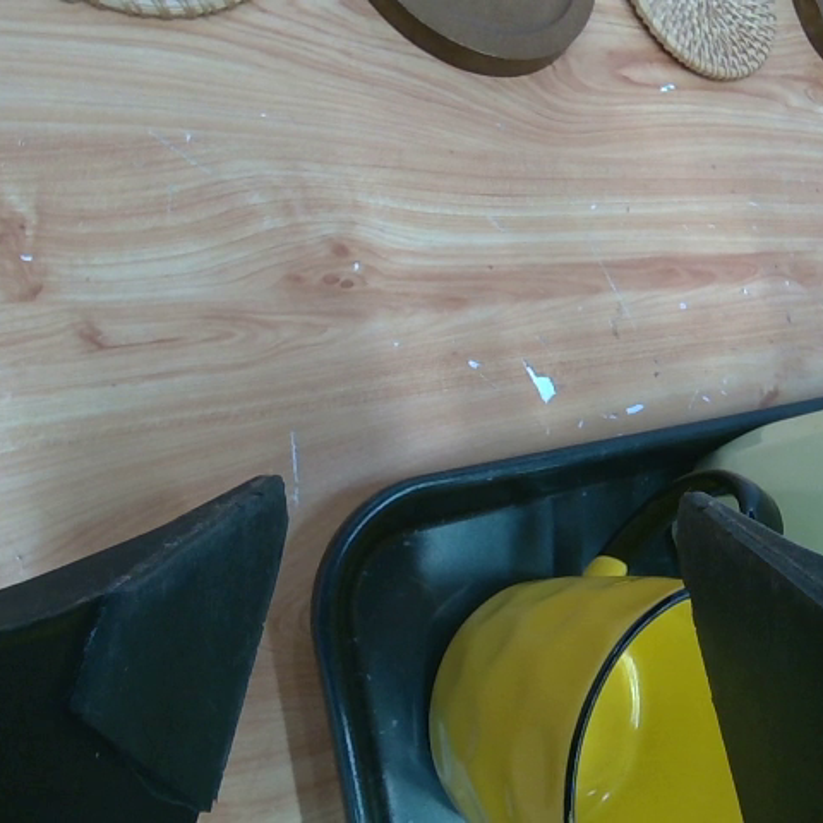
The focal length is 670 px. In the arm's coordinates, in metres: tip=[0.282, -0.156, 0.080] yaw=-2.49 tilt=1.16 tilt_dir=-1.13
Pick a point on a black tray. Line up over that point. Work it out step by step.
Black tray: at (439, 540)
Where the gripper would land: (401, 520)
Offset right in the picture ≈ 0.018 m
Offset up in the picture ≈ -0.004 m
Picture right, in the arm's axes = (cos(yaw), sin(yaw)) = (cos(-2.49), sin(-2.49)) = (-0.795, -0.606)
Picture up, in the arm's axes = (-sin(yaw), cos(yaw)) = (0.606, -0.795)
Move = offset right × picture right + offset up × picture up = 0.018 × (-0.795, -0.606) + (-0.004) × (0.606, -0.795) = (-0.017, -0.008) m
New position = tip + move = (0.282, -0.156) + (-0.017, -0.008) = (0.265, -0.164) m
Length of the move = √((-0.017)² + (-0.008)²) = 0.019 m
Lined up before moving (within 0.02 m)? 0.019 < 0.02, so yes
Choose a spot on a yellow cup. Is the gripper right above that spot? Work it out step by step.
Yellow cup: at (571, 712)
Where the gripper would land: (401, 520)
Offset right in the picture ≈ 0.019 m
Offset up in the picture ≈ -0.044 m
Picture right, in the arm's axes = (cos(yaw), sin(yaw)) = (cos(-2.49), sin(-2.49)) = (-0.795, -0.606)
Picture up, in the arm's axes = (-sin(yaw), cos(yaw)) = (0.606, -0.795)
Move = offset right × picture right + offset up × picture up = 0.019 × (-0.795, -0.606) + (-0.044) × (0.606, -0.795) = (-0.042, 0.023) m
New position = tip + move = (0.282, -0.156) + (-0.042, 0.023) = (0.240, -0.133) m
Length of the move = √((-0.042)² + 0.023²) = 0.048 m
Lined up (within 0.02 m)? 0.048 ≥ 0.02, so no
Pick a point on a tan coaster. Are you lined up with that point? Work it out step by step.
Tan coaster: at (720, 38)
Where the gripper would land: (401, 520)
Offset right in the picture ≈ 0.144 m
Offset up in the picture ≈ 0.232 m
Picture right, in the arm's axes = (cos(yaw), sin(yaw)) = (cos(-2.49), sin(-2.49)) = (-0.795, -0.606)
Picture up, in the arm's axes = (-sin(yaw), cos(yaw)) = (0.606, -0.795)
Move = offset right × picture right + offset up × picture up = 0.144 × (-0.795, -0.606) + 0.232 × (0.606, -0.795) = (0.026, -0.272) m
New position = tip + move = (0.282, -0.156) + (0.026, -0.272) = (0.308, -0.428) m
Length of the move = √(0.026² + (-0.272)²) = 0.273 m
Lined up (within 0.02 m)? 0.273 ≥ 0.02, so no
